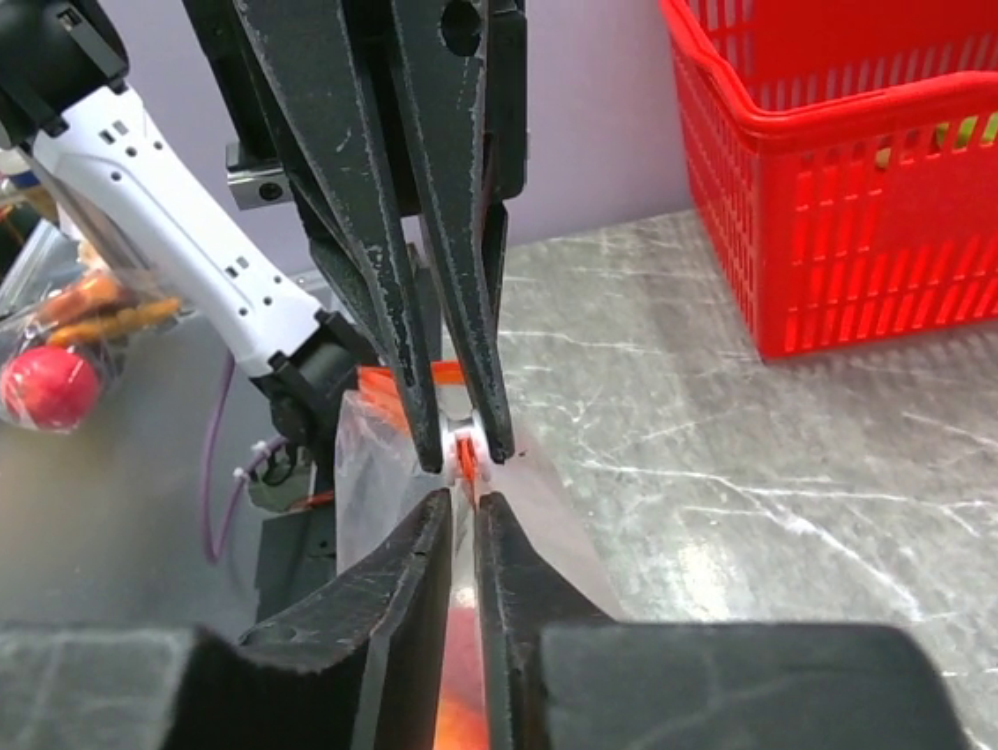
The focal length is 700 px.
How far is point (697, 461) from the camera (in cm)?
53.8
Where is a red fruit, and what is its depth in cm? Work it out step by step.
Location: (48, 387)
Edge pixels: (51, 348), (51, 429)
Apparent size = 429 - 348 = 81 px
Actual size ~ 7.7 cm
Distance from the camera = focal length * actual size / apparent size = 700 * 7.7 / 81 = 66.5 cm
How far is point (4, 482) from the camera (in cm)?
70.0
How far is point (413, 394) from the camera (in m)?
0.138
